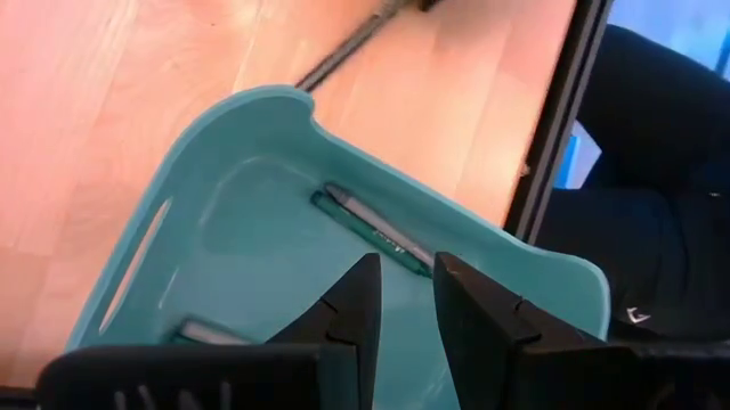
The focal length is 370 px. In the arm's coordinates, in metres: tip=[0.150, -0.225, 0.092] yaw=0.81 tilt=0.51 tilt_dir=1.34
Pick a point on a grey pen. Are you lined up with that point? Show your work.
Grey pen: at (340, 194)
Where the gripper would land: (308, 228)
Error right in the image ≈ 0.018 m
Error up in the image ≈ 0.019 m
Image right, in the arm's axes = (cos(yaw), sin(yaw)) = (cos(0.81), sin(0.81)) = (0.689, 0.724)
Image up, in the arm's axes = (-sin(yaw), cos(yaw)) = (-0.724, 0.689)
Move = error right × image right + error up × image up = 0.018 × (0.689, 0.724) + 0.019 × (-0.724, 0.689) = (-0.001, 0.026) m
New position = tip + move = (0.150, -0.225) + (-0.001, 0.026) = (0.149, -0.199) m
Length of the move = √((-0.001)² + 0.026²) = 0.026 m
Lined up (within 0.02 m)? 0.026 ≥ 0.02, so no
